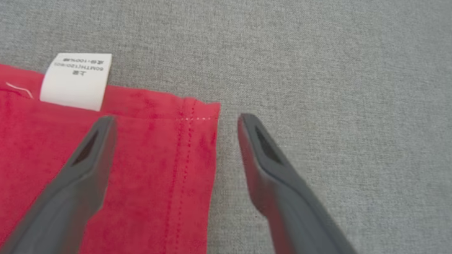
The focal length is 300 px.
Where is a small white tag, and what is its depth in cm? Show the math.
Pixel: (75, 77)
Edge pixels: (46, 71), (106, 83)
Size in pixels = sqrt((106 - 46)**2 + (83 - 71)**2) = 61 px
Physical size ~ 2.9 cm
Depth = focal length * physical size / size in pixels = 300 * 2.9 / 61 = 14.3 cm
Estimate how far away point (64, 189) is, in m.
0.077
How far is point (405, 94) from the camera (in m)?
0.196
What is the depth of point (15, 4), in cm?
15.7
